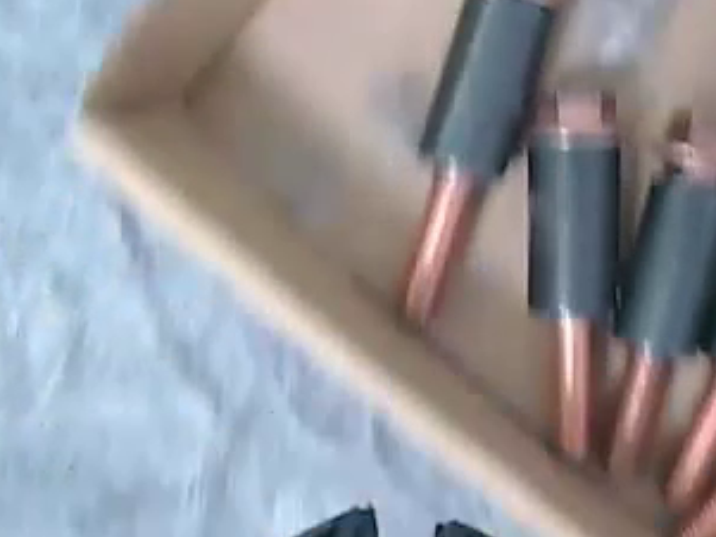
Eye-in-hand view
Estimate how far from the lens point x=141, y=81 is. Use cm.
Looks like 21.9 cm.
what depth is point x=652, y=490 at
Use cm.
About 22.8 cm.
Estimate depth: point x=531, y=352. Use cm.
About 23.0 cm.
